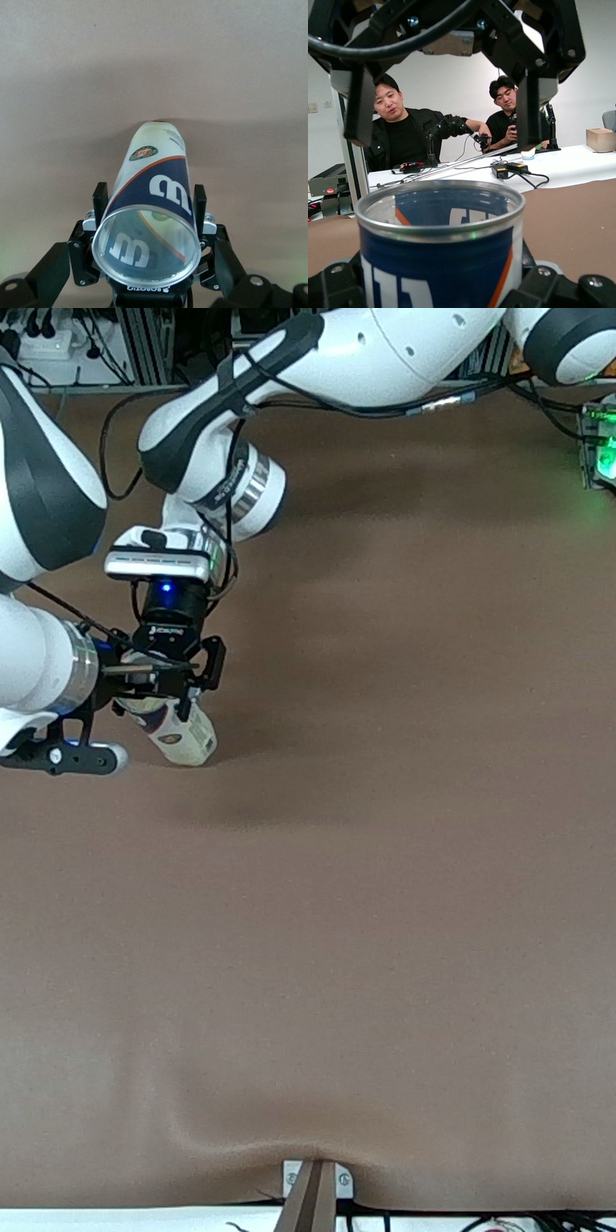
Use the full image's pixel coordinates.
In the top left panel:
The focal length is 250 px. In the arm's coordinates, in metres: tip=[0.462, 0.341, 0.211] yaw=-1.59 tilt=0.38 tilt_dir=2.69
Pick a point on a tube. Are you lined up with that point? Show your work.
Tube: at (156, 193)
Where the gripper would land: (147, 227)
Error right in the picture ≈ 0.006 m
Error up in the picture ≈ 0.031 m
Picture right, in the arm's axes = (cos(yaw), sin(yaw)) = (cos(-1.59), sin(-1.59)) = (-0.019, -1.000)
Picture up, in the arm's axes = (-sin(yaw), cos(yaw)) = (1.000, -0.019)
Move = error right · picture right + error up · picture up = 0.006 · (-0.019, -1.000) + 0.031 · (1.000, -0.019) = (0.031, -0.007) m
Goal = tip + move = (0.462, 0.341) + (0.031, -0.007) = (0.493, 0.334) m
Length of the move = √(0.031² + (-0.007)²) = 0.032 m
Lined up (within 0.02 m)? 0.032 ≥ 0.02, so no
